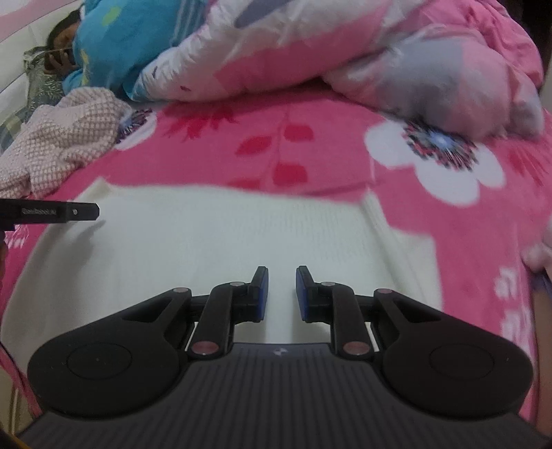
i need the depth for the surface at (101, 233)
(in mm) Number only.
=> 230
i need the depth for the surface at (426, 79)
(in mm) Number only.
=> 269
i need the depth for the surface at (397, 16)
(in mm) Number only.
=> 251
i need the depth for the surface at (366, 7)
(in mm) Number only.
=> 243
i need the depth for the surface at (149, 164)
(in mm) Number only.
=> 338
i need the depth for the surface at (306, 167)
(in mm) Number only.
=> 302
